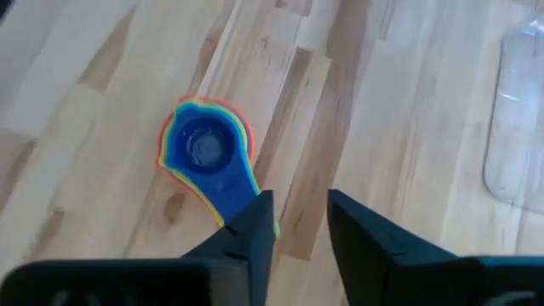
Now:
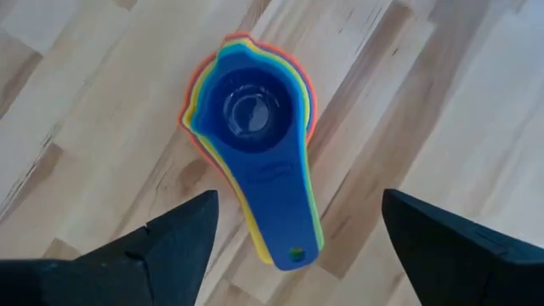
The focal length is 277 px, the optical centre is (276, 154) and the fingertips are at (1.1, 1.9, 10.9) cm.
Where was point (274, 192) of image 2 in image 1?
[233, 197]
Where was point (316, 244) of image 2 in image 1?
[274, 234]
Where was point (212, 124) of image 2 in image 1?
[180, 160]
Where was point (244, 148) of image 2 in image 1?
[206, 172]
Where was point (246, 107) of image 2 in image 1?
[202, 144]
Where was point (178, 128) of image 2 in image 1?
[155, 172]
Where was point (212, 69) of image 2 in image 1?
[174, 122]
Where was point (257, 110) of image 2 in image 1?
[210, 144]
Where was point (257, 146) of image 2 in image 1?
[215, 169]
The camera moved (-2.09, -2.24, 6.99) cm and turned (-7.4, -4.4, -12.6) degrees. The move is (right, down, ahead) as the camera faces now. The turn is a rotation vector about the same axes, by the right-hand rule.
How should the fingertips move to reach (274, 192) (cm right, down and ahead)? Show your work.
Same point in image 1: (233, 197)
Lens distortion: small
Corrected for the turn = (233, 197) rotated by (7.4, 4.4, 12.6) degrees = (250, 153)
Parallax in y = 153 − 192 = -39 px
Pixels from centre = 153 − 154 = -1 px
Depth = (focal length × move down − pixels from centre × move ahead) / parallax = (277 × (-2.24) − (-1) × 6.99) / (-39) = (-620.48 − (-6.99)) / (-39) = -613.49 / (-39) = 15.7 cm
Right of the camera = (x − centre x) × depth / focal length = (274 − 276) × 15.7 / 277 = -0.1 cm
Down from the camera = (y − centre y) × depth / focal length = (192 − 154) × 15.7 / 277 = 2.2 cm
From the fingertips = (right, down, depth) − fingertips = (-0.1, 2.2, 15.7) − (1.1, 1.9, 10.9) = (-1.2, 0.3, 4.8) cm
If I closed now, would that point be between the fingertips? no
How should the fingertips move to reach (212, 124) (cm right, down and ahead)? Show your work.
Same point in image 1: (180, 160)
Lens distortion: small
Corrected for the turn = (180, 160) rotated by (7.4, 4.4, 12.6) degrees = (207, 106)
Parallax in y = 106 − 124 = -18 px
Pixels from centre = 106 − 154 = -48 px
Depth = (focal length × move down − pixels from centre × move ahead) / parallax = (277 × (-2.24) − (-48) × 6.99) / (-18) = (-620.48 − (-335.52)) / (-18) = -284.96 / (-18) = 15.8 cm
Right of the camera = (x − centre x) × depth / focal length = (212 − 276) × 15.8 / 277 = -3.7 cm
Down from the camera = (y − centre y) × depth / focal length = (124 − 154) × 15.8 / 277 = -1.7 cm
From the fingertips = (right, down, depth) − fingertips = (-3.7, -1.7, 15.8) − (1.1, 1.9, 10.9) = (-4.8, -3.6, 4.9) cm
If I closed now, would that point be between the fingertips? no
